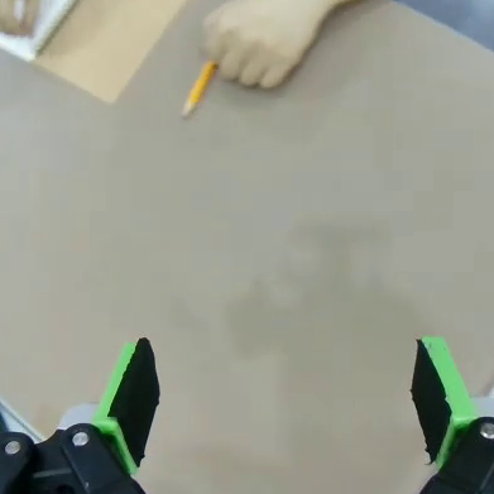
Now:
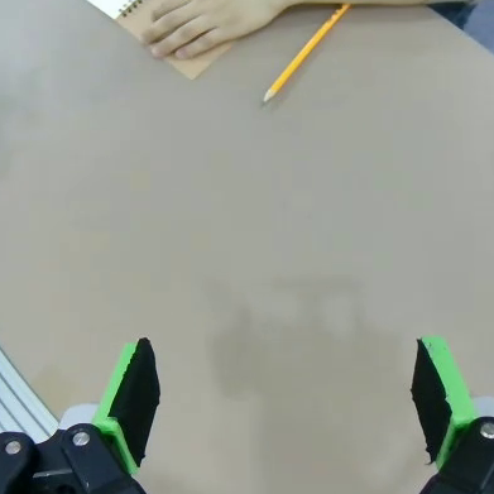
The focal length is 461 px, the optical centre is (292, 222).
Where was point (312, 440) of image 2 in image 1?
[293, 435]
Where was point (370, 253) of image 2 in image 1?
[315, 244]
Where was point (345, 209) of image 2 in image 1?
[282, 205]
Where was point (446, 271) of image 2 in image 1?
[396, 248]
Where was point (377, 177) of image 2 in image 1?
[309, 166]
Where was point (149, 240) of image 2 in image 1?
[104, 272]
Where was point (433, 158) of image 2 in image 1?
[365, 134]
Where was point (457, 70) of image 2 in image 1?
[379, 34]
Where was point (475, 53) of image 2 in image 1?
[396, 12]
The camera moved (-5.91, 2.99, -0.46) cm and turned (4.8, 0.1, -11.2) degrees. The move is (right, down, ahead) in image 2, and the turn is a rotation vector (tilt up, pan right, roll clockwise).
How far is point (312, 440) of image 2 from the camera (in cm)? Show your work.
In image 1: (293, 435)
Lens distortion: too large to triangulate
Depth by eye ≈ 38.1 cm
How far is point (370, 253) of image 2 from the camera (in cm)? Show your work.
In image 1: (315, 244)
Lens distortion: small
With the camera's turn undone = (315, 244) rotated by (-4.8, -0.1, 11.2) degrees = (306, 287)
Parallax in x = 306 − 370 = -64 px
Pixels from centre = 306 − 292 = 14 px
Depth = (focal length × move right − pixels from centre × move ahead) / parallax = (461 × (-5.91) − 14 × (-0.46)) / (-64) = (-2724.51 − (-6.44)) / (-64) = -2718.07 / (-64) = 42.5 cm
